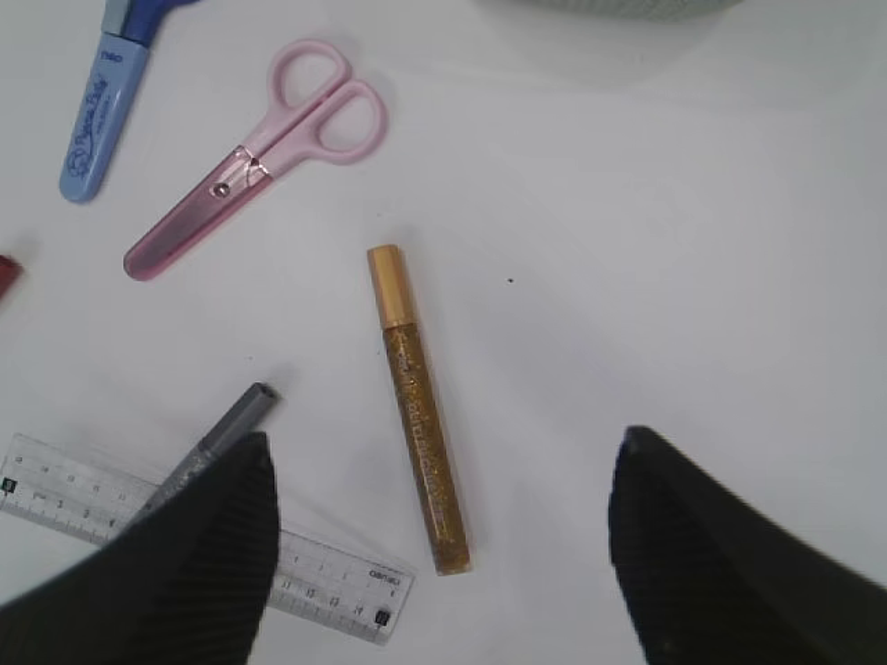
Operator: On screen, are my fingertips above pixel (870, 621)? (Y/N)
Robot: Y
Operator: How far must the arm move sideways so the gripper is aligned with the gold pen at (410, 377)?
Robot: 0.9 centimetres to the left
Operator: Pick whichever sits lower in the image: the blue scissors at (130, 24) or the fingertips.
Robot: The fingertips
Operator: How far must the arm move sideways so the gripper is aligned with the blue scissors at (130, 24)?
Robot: 11.9 centimetres to the left
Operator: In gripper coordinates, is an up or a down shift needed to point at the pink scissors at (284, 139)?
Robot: Up
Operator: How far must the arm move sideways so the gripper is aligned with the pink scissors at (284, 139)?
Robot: 5.9 centimetres to the left
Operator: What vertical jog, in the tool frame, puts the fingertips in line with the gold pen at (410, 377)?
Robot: 5.9 centimetres down
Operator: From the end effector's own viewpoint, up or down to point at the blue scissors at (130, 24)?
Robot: Up
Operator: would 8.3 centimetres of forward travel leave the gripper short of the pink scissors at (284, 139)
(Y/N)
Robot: Y
